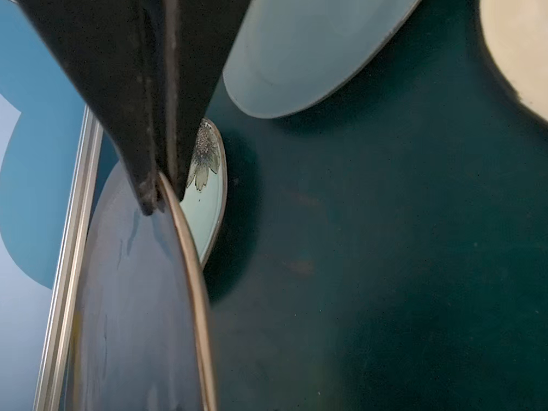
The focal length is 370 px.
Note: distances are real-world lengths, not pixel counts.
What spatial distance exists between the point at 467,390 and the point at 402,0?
0.208 meters

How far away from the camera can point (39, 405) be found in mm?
398

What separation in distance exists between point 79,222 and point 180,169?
451mm

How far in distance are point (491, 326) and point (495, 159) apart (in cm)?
7.4

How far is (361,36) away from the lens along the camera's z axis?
0.279 metres

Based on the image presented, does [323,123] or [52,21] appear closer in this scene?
[52,21]

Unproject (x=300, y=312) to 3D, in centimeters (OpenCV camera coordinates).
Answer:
(1.5, 7.1, 26.7)

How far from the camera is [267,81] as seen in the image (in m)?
0.344

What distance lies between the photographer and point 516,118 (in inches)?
8.31

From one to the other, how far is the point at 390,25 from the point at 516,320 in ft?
0.557

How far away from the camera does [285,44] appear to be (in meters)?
0.341

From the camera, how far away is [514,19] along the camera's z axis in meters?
0.207

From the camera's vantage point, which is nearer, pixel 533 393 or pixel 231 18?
pixel 231 18

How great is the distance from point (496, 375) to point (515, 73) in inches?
4.92

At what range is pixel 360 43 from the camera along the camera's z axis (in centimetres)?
27.7

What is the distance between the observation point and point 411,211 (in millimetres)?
233

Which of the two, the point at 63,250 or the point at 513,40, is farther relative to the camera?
the point at 63,250

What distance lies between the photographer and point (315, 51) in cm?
31.1

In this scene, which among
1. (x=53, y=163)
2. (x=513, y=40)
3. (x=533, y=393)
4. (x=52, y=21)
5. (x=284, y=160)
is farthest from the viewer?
(x=53, y=163)

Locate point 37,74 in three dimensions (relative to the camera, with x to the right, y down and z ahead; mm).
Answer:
(-370, -192, 506)

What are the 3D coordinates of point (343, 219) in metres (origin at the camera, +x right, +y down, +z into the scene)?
(0.042, 0.010, 0.263)

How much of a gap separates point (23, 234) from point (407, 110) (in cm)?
49.1

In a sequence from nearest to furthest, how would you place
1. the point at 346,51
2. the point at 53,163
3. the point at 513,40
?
1. the point at 513,40
2. the point at 346,51
3. the point at 53,163
